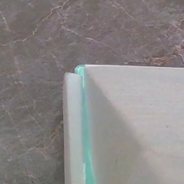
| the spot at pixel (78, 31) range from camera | 188 mm |
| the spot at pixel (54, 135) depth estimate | 168 mm |
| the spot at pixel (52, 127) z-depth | 170 mm |
